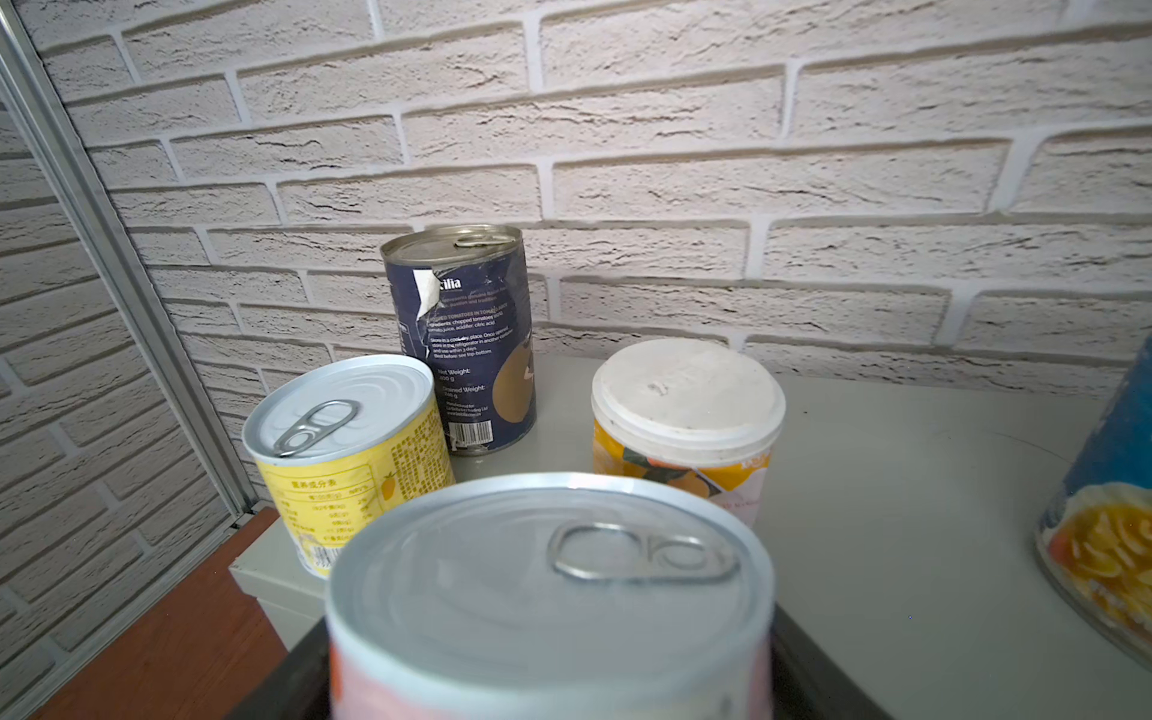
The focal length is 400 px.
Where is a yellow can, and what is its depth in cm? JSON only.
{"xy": [356, 455], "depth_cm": 14.8}
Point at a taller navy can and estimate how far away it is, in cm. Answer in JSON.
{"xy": [464, 336], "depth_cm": 20.2}
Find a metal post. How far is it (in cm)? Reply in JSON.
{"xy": [93, 249], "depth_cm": 53.4}
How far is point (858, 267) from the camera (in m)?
0.306
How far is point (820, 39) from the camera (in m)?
0.256
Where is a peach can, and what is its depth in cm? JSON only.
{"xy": [686, 423], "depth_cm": 12.8}
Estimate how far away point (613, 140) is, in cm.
31.8
